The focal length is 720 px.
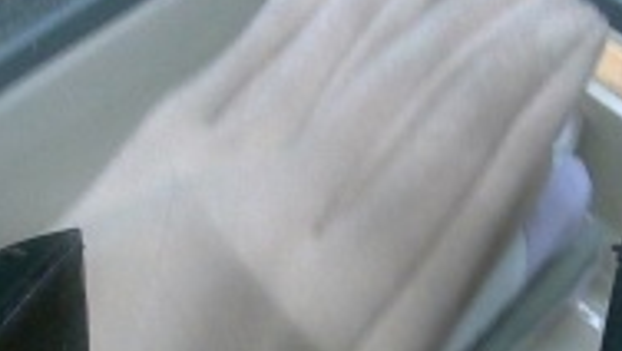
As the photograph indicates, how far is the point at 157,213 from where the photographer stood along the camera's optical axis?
15.2cm

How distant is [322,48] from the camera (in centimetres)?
16.3

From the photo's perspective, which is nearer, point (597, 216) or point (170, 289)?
point (170, 289)

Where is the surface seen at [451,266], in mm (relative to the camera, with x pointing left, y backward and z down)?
(-27, -139, 18)

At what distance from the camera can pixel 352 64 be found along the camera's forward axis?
15.9cm

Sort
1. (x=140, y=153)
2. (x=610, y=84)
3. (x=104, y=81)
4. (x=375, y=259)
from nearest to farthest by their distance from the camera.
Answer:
(x=375, y=259) < (x=140, y=153) < (x=610, y=84) < (x=104, y=81)

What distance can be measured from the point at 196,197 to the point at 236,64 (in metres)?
0.04

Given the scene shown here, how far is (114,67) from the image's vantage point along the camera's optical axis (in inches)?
9.58

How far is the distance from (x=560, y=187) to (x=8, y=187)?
17.5 cm

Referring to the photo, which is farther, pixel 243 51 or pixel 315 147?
pixel 243 51

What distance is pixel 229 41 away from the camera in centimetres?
26.7

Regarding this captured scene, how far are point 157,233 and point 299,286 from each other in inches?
1.32

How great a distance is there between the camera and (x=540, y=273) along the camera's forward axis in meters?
0.19

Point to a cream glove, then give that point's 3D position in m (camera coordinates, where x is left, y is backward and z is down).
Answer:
(319, 163), at (-0.001, -0.146, -0.002)

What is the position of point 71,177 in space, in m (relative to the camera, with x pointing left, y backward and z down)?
(0.086, -0.255, 0.001)

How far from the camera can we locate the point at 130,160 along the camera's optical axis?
163 millimetres

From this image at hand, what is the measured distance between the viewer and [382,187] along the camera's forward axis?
142 millimetres

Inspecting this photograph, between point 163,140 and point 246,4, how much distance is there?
11.4 centimetres
